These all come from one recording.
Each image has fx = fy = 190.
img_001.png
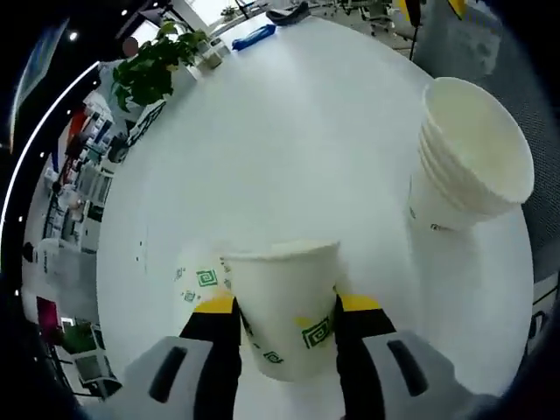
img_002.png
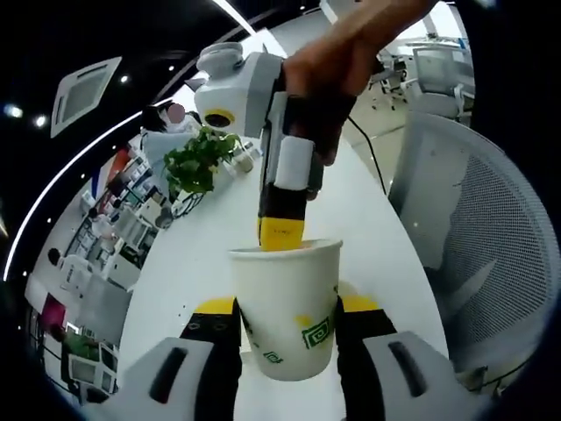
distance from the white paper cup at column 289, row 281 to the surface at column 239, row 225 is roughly 51.7 cm
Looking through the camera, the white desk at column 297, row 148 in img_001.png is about 20.6 cm away.
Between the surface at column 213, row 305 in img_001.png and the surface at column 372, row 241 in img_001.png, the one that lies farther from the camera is the surface at column 372, row 241 in img_001.png.
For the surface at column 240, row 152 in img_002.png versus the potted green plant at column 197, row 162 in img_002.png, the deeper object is the surface at column 240, row 152 in img_002.png.
